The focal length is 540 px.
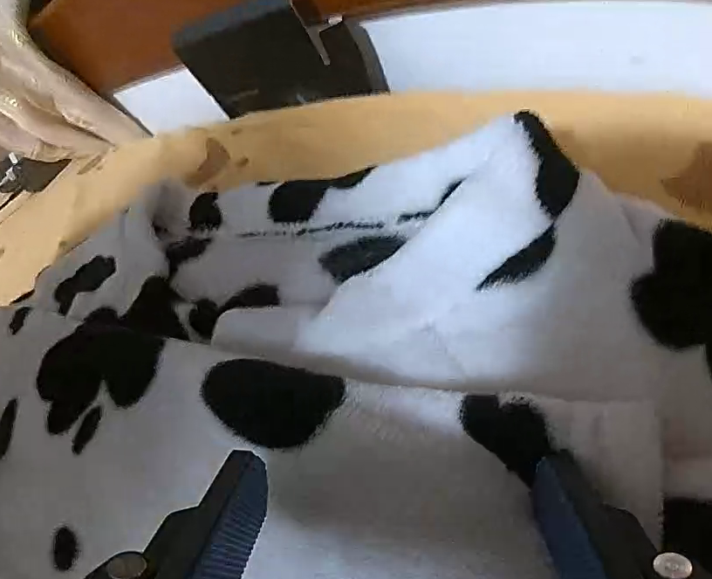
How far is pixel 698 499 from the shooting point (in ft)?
0.282

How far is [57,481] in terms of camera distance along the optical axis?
0.551 feet

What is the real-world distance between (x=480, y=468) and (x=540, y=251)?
7.1 centimetres

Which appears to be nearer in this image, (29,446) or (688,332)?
(688,332)

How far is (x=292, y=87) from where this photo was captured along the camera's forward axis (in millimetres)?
316

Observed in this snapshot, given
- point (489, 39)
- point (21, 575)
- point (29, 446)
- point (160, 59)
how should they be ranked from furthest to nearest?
point (160, 59), point (489, 39), point (29, 446), point (21, 575)

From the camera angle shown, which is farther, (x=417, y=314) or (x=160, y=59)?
(x=160, y=59)

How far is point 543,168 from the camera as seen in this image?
15.6cm

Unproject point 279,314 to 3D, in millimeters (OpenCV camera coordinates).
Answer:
(-27, 9, 188)

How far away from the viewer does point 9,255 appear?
0.451 metres

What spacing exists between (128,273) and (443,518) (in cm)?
21.7

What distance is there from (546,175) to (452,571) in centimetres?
11.7

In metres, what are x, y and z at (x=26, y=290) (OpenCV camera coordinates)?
(-0.259, -0.002, 0.362)

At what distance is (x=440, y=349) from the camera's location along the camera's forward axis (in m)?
0.151

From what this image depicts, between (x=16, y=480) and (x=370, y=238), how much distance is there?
0.179 meters

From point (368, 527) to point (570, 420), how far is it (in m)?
0.052

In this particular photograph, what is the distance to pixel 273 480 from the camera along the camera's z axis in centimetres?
13.1

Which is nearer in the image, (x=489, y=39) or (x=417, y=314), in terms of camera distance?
(x=417, y=314)

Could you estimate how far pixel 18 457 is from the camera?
0.616ft

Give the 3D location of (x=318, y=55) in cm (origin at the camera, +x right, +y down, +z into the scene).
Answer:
(-2.4, -13.4, 28.7)

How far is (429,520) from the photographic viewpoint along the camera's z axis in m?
0.110

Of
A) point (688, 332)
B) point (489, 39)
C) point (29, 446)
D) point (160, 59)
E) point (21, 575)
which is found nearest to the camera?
point (688, 332)

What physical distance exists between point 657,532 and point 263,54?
12.03 inches
